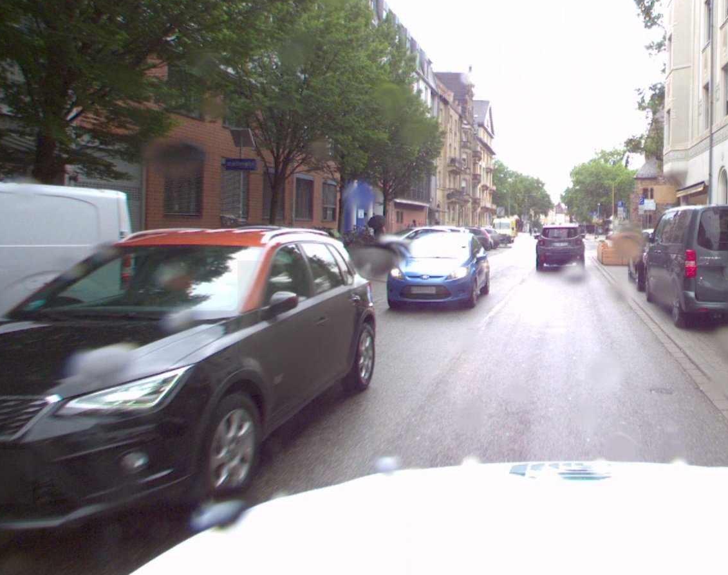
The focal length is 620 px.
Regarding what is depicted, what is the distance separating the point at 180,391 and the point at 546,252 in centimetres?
1893

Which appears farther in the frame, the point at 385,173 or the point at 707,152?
the point at 385,173

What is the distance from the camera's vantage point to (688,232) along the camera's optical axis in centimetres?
816

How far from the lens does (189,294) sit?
5.83 metres

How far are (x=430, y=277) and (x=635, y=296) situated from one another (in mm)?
4577

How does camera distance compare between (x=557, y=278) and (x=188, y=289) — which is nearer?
(x=188, y=289)

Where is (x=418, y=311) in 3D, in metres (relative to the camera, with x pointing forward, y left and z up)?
(11.75, -1.02, -0.44)

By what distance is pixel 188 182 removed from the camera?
3213 centimetres

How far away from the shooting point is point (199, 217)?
27.3m

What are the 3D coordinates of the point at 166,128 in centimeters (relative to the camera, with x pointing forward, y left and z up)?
(1511, 407, 345)

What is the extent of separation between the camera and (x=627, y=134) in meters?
41.4

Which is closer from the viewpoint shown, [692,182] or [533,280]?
[533,280]

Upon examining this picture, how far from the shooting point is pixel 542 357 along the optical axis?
7225 mm

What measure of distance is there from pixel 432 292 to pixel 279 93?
1298cm

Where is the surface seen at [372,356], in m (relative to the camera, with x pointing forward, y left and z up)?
(6.56, -0.12, -0.67)

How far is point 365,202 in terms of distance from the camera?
171 feet

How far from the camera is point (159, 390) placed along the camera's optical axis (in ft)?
11.8

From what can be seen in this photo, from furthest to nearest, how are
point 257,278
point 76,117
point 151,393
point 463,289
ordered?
point 76,117
point 463,289
point 257,278
point 151,393

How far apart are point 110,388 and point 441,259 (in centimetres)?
919

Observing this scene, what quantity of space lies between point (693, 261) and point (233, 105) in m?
20.4

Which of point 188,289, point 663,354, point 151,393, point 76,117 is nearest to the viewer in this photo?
point 151,393

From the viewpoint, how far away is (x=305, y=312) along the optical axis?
15.4ft

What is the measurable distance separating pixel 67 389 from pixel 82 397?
5.4 inches
